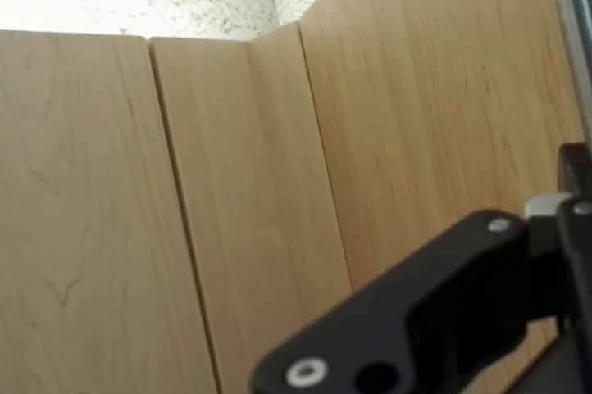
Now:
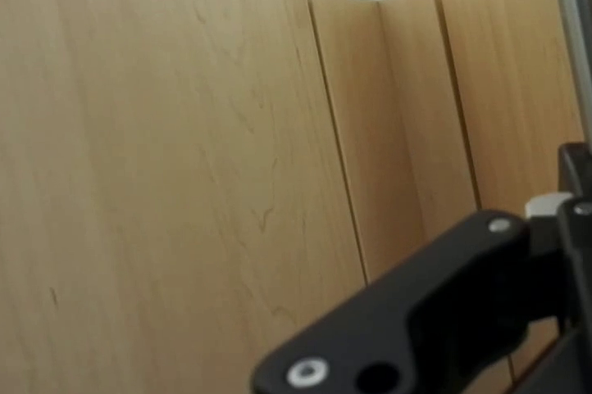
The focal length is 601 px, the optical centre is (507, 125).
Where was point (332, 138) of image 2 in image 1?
[172, 195]
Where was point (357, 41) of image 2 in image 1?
[216, 86]
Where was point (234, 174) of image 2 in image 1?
[25, 244]
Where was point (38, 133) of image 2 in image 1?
out of view
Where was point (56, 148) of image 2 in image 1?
out of view
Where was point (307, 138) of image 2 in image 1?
[137, 196]
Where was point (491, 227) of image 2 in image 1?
on the gripper
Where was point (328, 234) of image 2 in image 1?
[159, 304]
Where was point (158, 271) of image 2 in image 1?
out of view
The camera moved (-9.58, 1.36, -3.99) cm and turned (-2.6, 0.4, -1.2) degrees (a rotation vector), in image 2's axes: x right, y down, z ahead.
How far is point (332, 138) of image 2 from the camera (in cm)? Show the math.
In image 1: (172, 195)
Lens distortion: small
Without the rotation = (172, 195) rotated by (2.6, -0.4, 1.2) degrees = (167, 161)
Shift in x = 167 - 332 = -165 px
Pixels from centre = 167 - 507 = -340 px
Depth = (focal length · move right - pixels from centre · move ahead) / shift = (601 · (-9.58) - (-340) · (-3.99)) / (-165) = (-5757.58 - 1356.6) / (-165) = -7114.18 / (-165) = 43.1 cm
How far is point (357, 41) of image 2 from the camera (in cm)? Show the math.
In image 1: (216, 86)
Lens distortion: small
Without the rotation = (216, 86) rotated by (2.6, -0.4, 1.2) degrees = (211, 52)
Shift in x = 211 - 357 = -146 px
Pixels from centre = 211 - 507 = -296 px
Depth = (focal length · move right - pixels from centre · move ahead) / shift = (601 · (-9.58) - (-296) · (-3.99)) / (-146) = (-5757.58 - 1181.04) / (-146) = -6938.62 / (-146) = 47.5 cm
